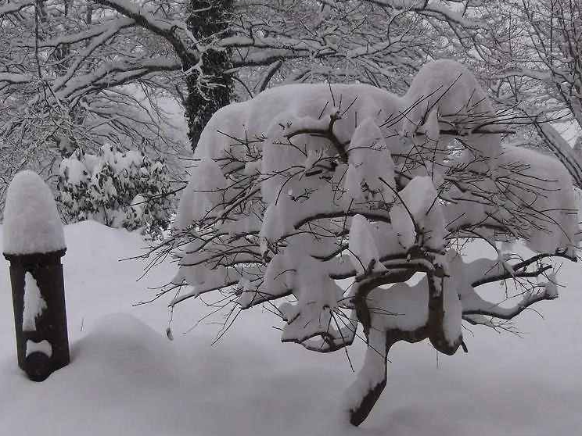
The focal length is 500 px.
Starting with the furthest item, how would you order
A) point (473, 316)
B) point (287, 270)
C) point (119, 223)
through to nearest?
point (119, 223) > point (473, 316) > point (287, 270)

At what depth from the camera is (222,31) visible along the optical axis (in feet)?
22.7

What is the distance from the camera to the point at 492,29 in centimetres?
749

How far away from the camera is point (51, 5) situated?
1125 cm

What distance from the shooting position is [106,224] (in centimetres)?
699

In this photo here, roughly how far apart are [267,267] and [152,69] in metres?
6.69

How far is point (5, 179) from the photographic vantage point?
7.78m

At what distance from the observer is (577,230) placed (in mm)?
2287

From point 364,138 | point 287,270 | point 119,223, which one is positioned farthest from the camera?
point 119,223

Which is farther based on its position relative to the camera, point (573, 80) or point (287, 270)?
point (573, 80)

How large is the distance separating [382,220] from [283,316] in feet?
1.86

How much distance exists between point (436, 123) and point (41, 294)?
1812 millimetres

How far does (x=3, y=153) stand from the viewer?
860 cm

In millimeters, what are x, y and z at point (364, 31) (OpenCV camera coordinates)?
(1167, -2964, 8298)

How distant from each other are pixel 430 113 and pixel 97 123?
1184 centimetres

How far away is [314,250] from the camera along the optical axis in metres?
2.04

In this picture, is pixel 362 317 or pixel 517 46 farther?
pixel 517 46

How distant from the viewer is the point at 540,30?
30.1ft

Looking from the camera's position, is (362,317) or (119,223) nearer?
(362,317)

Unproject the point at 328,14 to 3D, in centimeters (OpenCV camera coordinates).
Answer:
(55, -299, 766)

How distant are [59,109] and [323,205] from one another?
20.3ft

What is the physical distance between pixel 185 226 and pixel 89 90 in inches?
264

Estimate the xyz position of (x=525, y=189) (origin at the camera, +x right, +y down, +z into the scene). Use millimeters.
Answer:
(971, -115, 2161)
